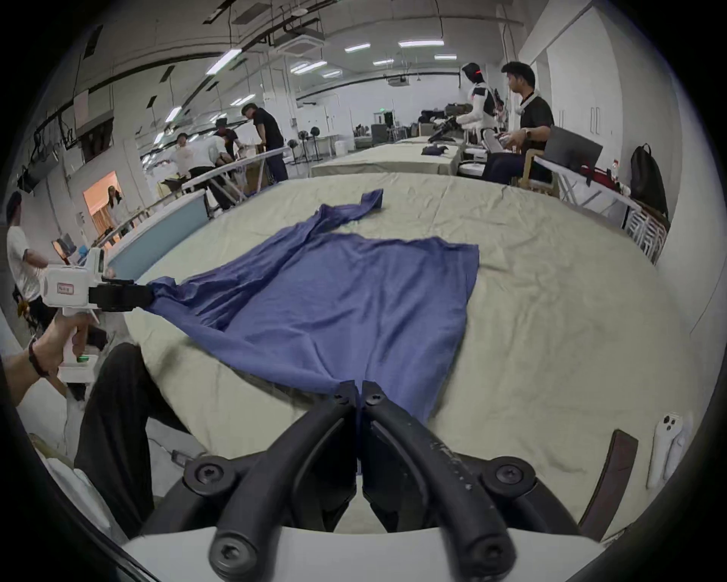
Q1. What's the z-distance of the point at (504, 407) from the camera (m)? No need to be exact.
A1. 0.19 metres

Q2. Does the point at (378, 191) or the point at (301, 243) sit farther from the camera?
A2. the point at (378, 191)

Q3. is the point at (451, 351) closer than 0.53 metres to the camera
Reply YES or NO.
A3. YES

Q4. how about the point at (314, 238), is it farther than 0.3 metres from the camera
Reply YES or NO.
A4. YES

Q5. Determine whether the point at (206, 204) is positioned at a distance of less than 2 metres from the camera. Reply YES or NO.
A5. YES

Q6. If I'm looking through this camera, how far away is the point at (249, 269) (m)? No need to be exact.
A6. 0.42 metres

